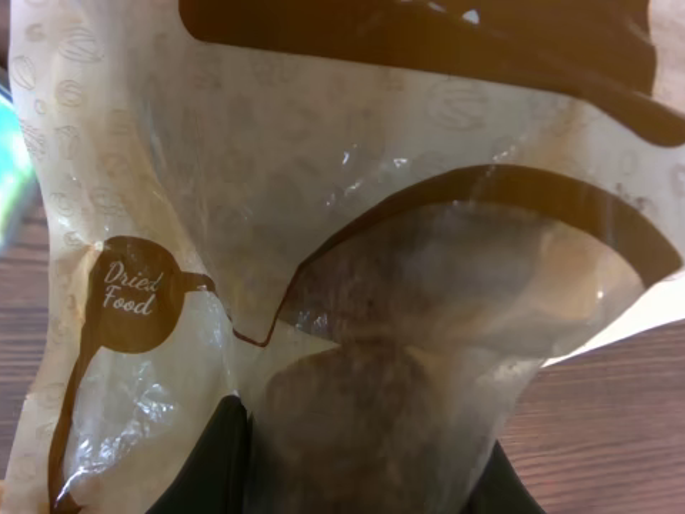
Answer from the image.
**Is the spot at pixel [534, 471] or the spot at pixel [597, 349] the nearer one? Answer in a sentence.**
Between the spot at pixel [597, 349] and the spot at pixel [534, 471], the nearer to the camera turns out to be the spot at pixel [597, 349].

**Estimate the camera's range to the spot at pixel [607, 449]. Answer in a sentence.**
Looking through the camera, the spot at pixel [607, 449] is about 0.261 m away.

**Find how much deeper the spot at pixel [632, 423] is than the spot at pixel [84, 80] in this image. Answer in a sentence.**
The extra depth of the spot at pixel [632, 423] over the spot at pixel [84, 80] is 0.132 m.

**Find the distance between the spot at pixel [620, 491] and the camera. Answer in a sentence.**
The spot at pixel [620, 491] has a depth from the camera of 0.283 m.

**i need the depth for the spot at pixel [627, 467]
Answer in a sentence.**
The estimated depth of the spot at pixel [627, 467] from the camera is 0.272 m.

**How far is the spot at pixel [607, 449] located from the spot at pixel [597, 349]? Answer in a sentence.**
The segment joining the spot at pixel [607, 449] and the spot at pixel [597, 349] has a length of 0.080 m.

